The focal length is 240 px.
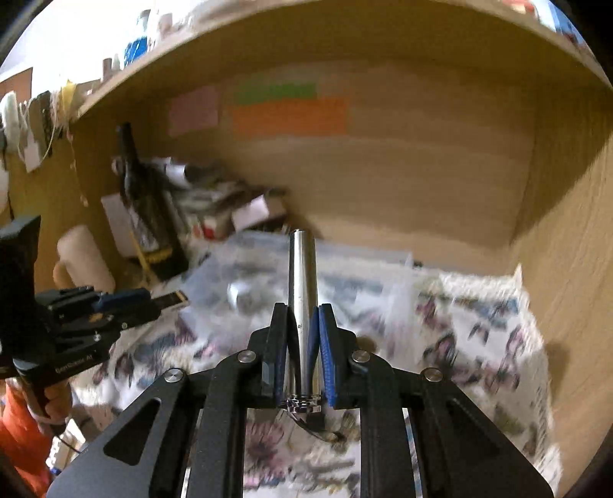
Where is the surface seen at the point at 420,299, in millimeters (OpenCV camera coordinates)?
(173, 65, 307)

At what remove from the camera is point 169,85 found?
1.112 ft

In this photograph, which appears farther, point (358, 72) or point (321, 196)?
point (321, 196)

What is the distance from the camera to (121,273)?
16.36 inches

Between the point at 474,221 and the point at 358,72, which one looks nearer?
the point at 358,72

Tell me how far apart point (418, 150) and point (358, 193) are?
0.125 meters

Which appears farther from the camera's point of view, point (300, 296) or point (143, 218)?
point (143, 218)

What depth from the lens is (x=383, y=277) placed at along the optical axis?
34.8cm

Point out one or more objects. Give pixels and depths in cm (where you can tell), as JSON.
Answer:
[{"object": "wooden side wall", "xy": [567, 238]}, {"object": "silver metal tube", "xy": [301, 284], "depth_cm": 12.0}]

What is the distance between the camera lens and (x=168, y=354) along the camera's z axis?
0.839 feet

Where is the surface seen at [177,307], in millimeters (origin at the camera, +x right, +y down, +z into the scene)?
(-112, 48, 190)

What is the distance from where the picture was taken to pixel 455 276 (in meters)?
0.314

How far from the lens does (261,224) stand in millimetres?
403

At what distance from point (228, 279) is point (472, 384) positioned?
382mm

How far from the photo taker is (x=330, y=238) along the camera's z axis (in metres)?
0.445

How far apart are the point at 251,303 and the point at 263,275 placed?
2.47 inches

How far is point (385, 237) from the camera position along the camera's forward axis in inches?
15.85

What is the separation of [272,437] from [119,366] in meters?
0.228
